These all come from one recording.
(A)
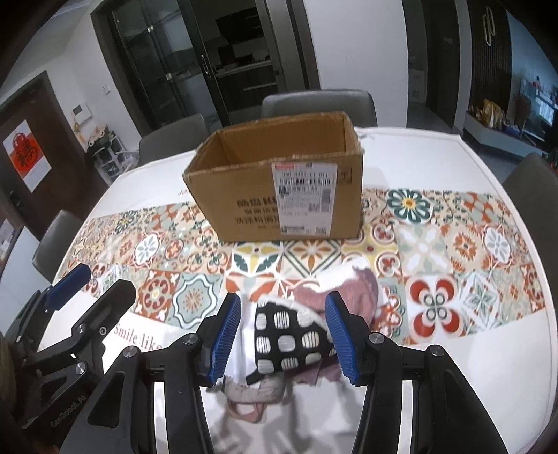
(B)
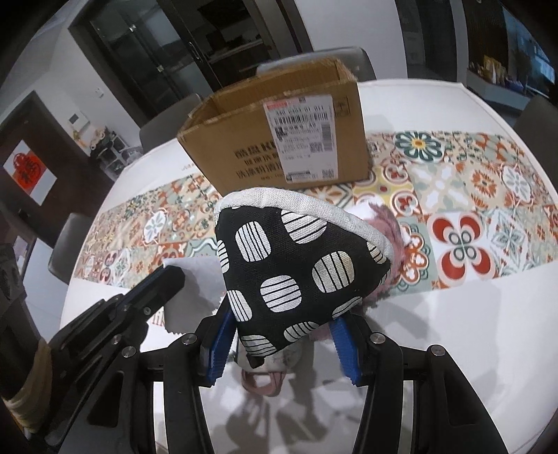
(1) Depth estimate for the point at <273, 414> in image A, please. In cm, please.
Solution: 19.7 centimetres
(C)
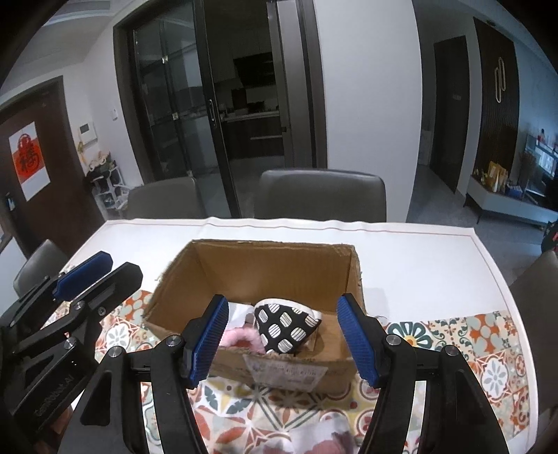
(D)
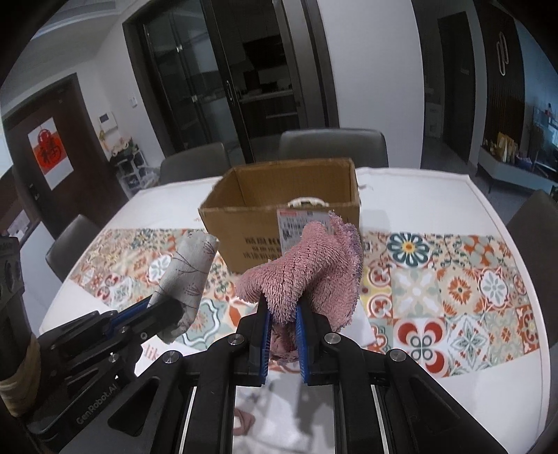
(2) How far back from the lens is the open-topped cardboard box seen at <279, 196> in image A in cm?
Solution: 26.8 centimetres
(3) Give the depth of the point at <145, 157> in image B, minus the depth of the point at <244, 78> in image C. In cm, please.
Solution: -193.7 centimetres
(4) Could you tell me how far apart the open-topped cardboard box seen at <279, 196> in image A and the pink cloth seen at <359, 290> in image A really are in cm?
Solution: 15.1 centimetres
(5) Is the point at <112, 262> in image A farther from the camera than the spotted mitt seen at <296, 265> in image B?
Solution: yes
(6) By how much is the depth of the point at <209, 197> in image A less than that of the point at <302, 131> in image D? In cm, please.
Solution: 38.1 centimetres
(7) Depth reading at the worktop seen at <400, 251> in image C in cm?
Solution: 43.9 centimetres
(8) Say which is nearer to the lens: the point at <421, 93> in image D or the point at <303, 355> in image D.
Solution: the point at <303, 355> in image D
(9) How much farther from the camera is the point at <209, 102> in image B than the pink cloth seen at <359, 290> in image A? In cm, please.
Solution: 7.5 centimetres
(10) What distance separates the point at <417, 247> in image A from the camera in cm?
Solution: 29.1 centimetres
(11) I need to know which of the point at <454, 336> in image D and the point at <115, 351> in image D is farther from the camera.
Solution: the point at <454, 336> in image D
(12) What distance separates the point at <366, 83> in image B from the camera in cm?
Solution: 45.2 centimetres
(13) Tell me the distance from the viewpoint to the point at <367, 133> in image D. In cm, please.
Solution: 58.4 centimetres
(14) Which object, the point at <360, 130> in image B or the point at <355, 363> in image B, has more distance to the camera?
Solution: the point at <360, 130> in image B
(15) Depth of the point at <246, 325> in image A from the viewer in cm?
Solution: 27.1 centimetres
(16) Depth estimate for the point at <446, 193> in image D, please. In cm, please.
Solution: 45.4 centimetres
